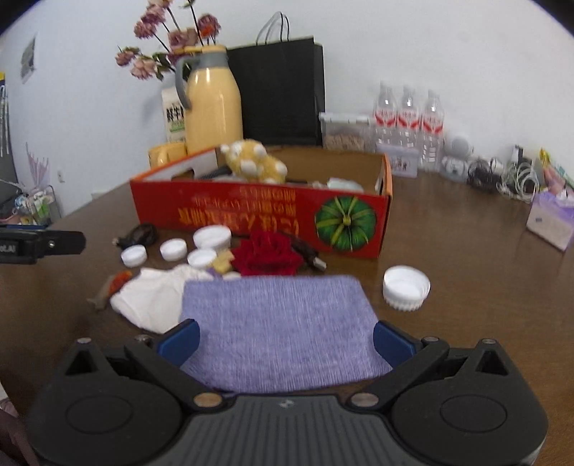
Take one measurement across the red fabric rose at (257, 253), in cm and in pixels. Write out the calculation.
True size ≈ 5.6 cm
Edges: (232, 253), (296, 253)
Apparent size = 296 − 232 = 64 px
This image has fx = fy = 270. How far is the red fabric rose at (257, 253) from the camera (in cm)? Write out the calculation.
Depth = focal length × true size ÷ apparent size = 270 × 5.6 ÷ 64 = 23.6 cm
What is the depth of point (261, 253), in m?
0.223
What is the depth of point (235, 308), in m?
0.189
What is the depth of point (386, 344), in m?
0.116
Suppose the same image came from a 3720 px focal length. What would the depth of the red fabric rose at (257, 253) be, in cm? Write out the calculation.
Depth = focal length × true size ÷ apparent size = 3720 × 5.6 ÷ 64 = 325.5 cm
